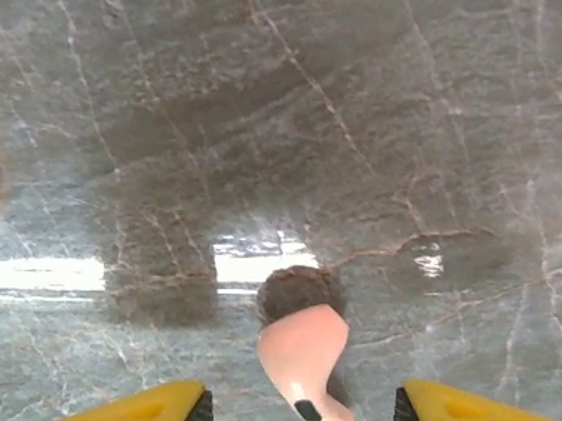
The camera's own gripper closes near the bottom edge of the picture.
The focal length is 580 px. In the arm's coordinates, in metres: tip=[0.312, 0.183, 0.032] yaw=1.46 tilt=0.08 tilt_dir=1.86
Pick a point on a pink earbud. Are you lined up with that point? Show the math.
Pink earbud: pixel (304, 363)
Where the gripper would land: (301, 373)
Offset right in the image ≈ 0.001 m
Offset up in the image ≈ 0.001 m
Image right, in the arm's axes = (cos(yaw), sin(yaw)) = (cos(1.46), sin(1.46)) = (0.111, 0.994)
Image up, in the arm's axes = (-sin(yaw), cos(yaw)) = (-0.994, 0.111)
Move = offset right · image right + offset up · image up = 0.001 · (0.111, 0.994) + 0.001 · (-0.994, 0.111) = (-0.001, 0.001) m
New position = tip + move = (0.312, 0.183) + (-0.001, 0.001) = (0.311, 0.184) m
Distance to move = √((-0.001)² + 0.001²) = 0.001 m
Lined up (within 0.02 m)? 0.001 < 0.02, so yes
